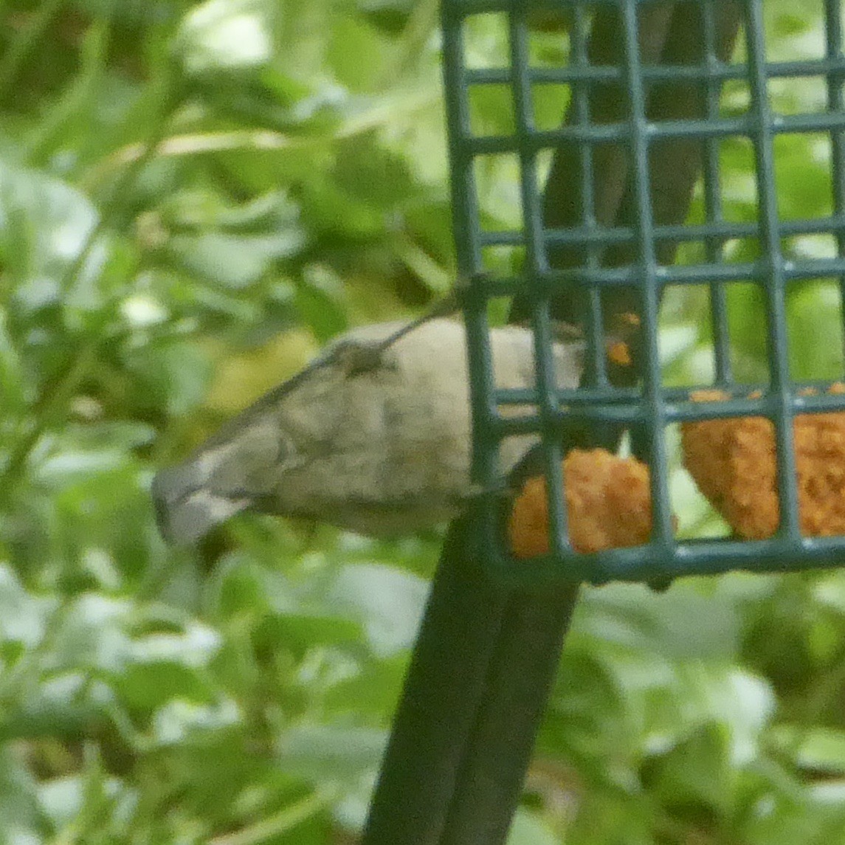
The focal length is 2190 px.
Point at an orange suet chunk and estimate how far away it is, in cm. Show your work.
Location: (587, 506)
Opposite edges: (508, 528), (648, 488)
Apparent size = sqrt((648 - 508)**2 + (528 - 488)**2) = 146 px
True size ~ 3.0 cm
Depth = focal length * true size / apparent size = 2190 * 3.0 / 146 = 45.0 cm
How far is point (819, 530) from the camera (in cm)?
44.9
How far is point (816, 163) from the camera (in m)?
0.662
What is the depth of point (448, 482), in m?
0.517
